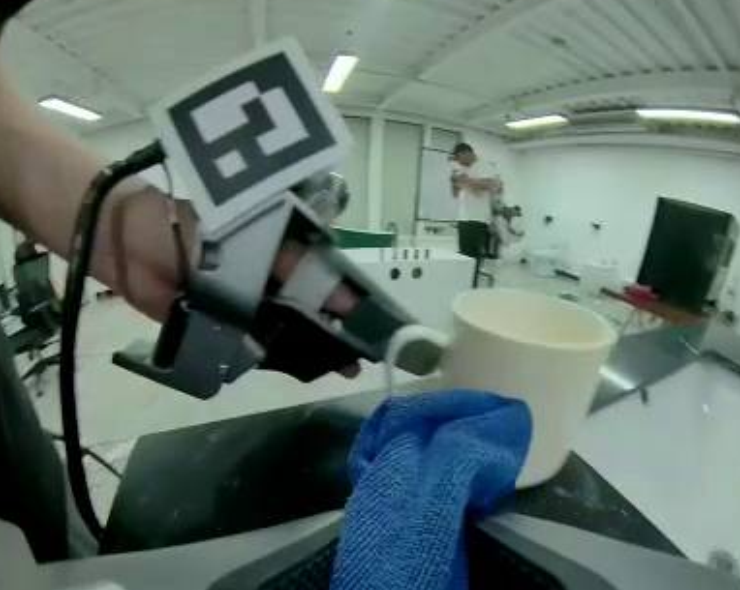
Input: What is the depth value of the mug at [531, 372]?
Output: 4.1 inches
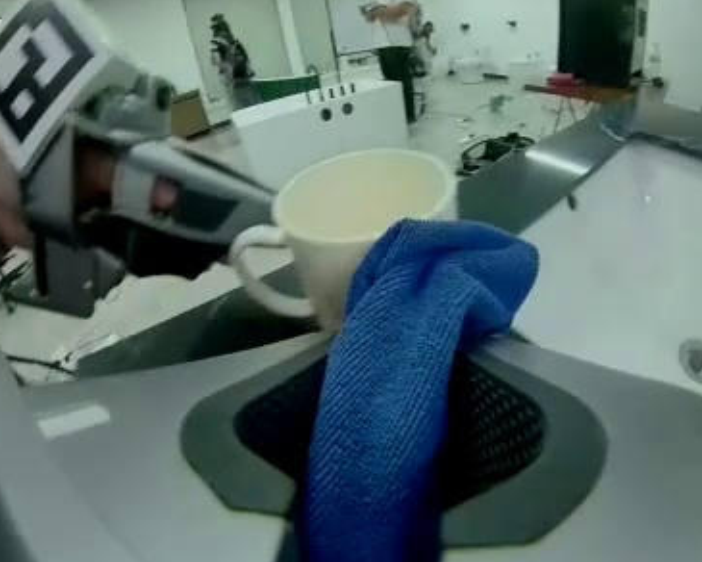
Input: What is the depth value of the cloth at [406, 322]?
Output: 3.1 inches
